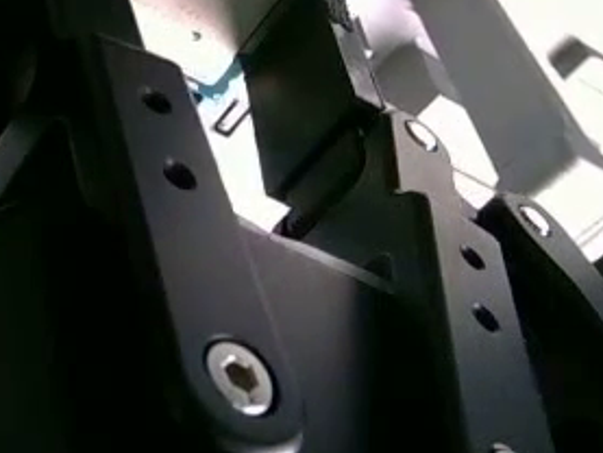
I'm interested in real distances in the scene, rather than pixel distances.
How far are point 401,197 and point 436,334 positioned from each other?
2.6 cm

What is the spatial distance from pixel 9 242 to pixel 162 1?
0.276 ft

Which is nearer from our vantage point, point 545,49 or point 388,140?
point 388,140

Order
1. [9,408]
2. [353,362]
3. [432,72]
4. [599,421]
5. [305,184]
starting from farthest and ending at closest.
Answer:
[432,72] → [305,184] → [599,421] → [353,362] → [9,408]

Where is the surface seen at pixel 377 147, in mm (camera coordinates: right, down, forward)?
(11, -11, 126)

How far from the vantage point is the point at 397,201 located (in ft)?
0.375

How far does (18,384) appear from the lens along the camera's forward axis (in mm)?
66

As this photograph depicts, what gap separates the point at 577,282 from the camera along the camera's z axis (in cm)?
12.6

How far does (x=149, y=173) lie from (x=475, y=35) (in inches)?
11.53

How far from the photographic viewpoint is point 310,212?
13.4cm

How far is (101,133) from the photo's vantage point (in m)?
0.082

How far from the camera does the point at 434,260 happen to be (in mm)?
102

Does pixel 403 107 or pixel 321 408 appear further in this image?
pixel 403 107

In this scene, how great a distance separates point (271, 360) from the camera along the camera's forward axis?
0.239ft

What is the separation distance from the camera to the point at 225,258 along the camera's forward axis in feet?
0.259

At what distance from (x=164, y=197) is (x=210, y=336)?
0.016 metres

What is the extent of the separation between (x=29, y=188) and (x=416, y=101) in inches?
12.42

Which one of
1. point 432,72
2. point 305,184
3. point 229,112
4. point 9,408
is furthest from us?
point 432,72

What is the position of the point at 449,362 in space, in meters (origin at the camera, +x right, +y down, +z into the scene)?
(0.014, 0.013, 0.089)

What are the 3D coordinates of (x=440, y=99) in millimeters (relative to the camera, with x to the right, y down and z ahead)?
(59, -56, 387)

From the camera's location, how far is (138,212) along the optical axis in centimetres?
7.6

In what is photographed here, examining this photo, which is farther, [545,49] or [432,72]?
[545,49]
